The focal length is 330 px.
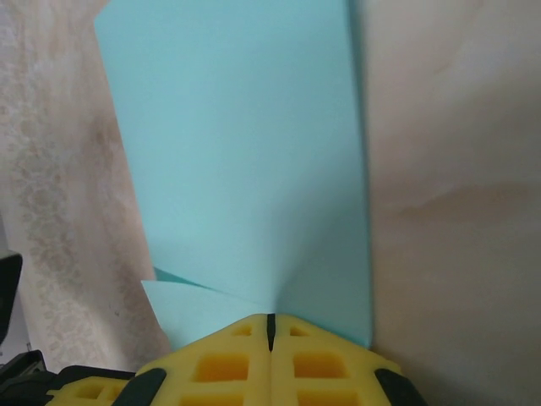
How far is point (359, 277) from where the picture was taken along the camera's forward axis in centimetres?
7.2

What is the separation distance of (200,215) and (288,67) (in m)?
0.055

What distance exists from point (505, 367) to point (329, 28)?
0.232 feet

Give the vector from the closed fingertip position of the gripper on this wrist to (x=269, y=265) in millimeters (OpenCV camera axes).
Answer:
(-1, -20, -4)

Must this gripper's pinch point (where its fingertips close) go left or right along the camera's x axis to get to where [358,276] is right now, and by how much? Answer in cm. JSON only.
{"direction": "right", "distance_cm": 1.9}

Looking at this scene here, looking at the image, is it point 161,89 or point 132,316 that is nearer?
point 161,89

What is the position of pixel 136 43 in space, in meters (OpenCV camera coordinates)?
(-0.047, -0.057, 0.115)

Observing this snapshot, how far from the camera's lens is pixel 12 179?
374 millimetres

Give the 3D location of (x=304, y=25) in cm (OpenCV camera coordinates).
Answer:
(0.7, -3.8, 6.9)

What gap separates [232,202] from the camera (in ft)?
0.315

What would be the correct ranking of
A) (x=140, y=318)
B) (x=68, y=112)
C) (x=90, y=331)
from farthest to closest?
1. (x=90, y=331)
2. (x=68, y=112)
3. (x=140, y=318)

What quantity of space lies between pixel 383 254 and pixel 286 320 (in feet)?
0.104

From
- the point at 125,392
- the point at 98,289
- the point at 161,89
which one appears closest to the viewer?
the point at 125,392

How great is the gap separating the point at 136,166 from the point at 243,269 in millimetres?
67

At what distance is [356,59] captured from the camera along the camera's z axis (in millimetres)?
65

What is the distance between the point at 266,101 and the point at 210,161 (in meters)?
0.029

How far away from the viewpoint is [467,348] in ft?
0.199

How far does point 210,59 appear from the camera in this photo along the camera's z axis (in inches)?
3.54

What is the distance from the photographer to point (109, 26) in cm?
12.9

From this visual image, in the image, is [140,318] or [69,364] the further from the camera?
[69,364]

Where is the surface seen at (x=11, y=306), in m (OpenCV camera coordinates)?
(-0.112, 0.043, 0.142)

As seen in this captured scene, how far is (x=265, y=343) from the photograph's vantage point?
7.3cm

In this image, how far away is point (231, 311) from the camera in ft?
0.358

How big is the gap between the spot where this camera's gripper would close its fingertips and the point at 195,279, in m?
0.040

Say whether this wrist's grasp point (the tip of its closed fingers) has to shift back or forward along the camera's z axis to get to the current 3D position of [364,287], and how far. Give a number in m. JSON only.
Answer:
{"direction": "back", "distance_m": 0.021}

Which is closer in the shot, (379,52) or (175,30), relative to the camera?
(379,52)
